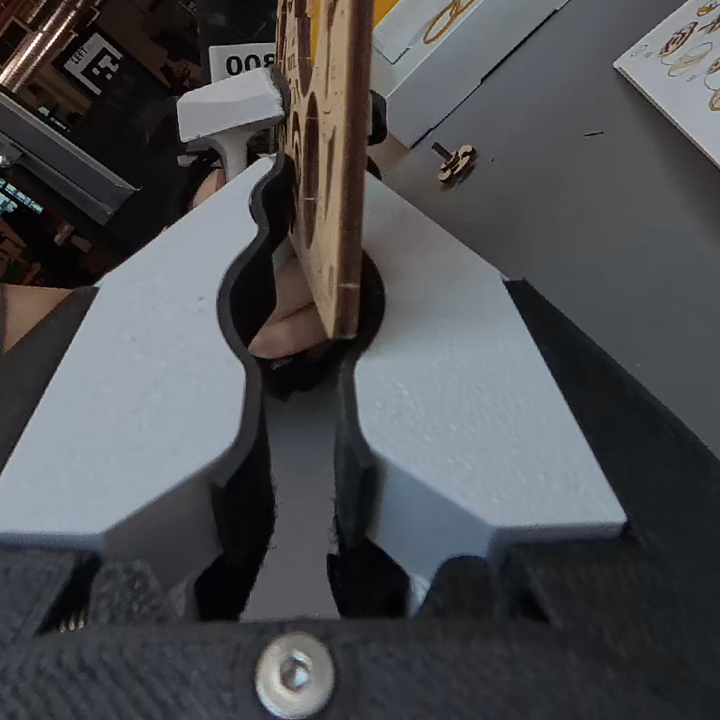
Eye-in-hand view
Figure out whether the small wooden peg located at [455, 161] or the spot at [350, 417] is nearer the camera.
spot at [350, 417]
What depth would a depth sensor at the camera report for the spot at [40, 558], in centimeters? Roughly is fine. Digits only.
7
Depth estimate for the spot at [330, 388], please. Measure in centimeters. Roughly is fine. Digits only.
30
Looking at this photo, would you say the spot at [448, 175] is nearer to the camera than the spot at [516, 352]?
no
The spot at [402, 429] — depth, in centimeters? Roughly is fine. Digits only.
8
